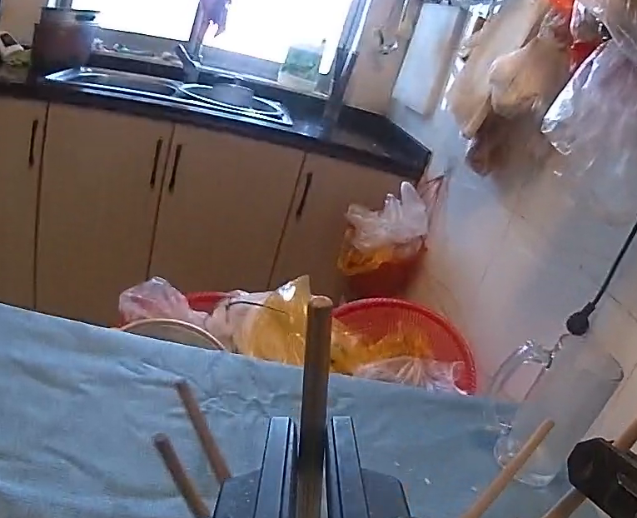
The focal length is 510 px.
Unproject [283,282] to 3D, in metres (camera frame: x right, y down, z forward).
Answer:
(-0.105, 0.071, 1.539)

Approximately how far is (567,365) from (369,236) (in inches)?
33.52

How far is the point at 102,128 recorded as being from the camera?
1273 millimetres

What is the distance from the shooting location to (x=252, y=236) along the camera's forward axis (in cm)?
146.6

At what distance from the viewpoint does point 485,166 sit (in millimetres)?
1041

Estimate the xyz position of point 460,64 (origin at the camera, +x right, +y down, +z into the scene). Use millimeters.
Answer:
(379, -526, 1270)

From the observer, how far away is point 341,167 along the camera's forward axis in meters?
1.409

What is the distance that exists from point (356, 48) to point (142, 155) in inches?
34.77

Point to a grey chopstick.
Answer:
(311, 411)

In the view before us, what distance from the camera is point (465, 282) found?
42.97 inches

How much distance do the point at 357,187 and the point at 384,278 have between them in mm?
285

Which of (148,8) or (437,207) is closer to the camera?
(437,207)

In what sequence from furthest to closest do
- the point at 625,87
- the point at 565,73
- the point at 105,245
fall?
1. the point at 105,245
2. the point at 565,73
3. the point at 625,87

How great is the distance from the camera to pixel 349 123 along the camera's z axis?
5.725 ft

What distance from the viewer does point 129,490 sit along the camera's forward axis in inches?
13.26

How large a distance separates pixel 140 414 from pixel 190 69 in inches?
56.98

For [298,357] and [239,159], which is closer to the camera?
[298,357]

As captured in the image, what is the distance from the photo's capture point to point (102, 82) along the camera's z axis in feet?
4.587
